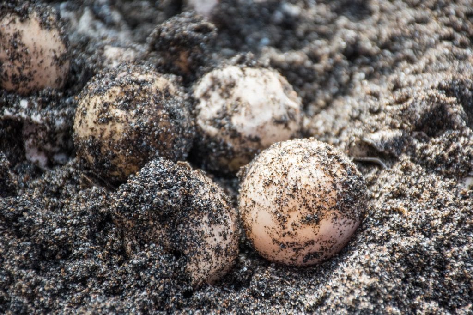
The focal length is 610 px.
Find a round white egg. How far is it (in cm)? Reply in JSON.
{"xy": [301, 201], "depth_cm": 18.4}
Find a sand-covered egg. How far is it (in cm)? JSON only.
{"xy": [179, 217], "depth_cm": 18.5}
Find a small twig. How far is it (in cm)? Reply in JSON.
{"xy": [371, 160], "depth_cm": 21.6}
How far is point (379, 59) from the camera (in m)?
0.241
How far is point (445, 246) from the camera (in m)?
0.183
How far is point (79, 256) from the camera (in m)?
0.185
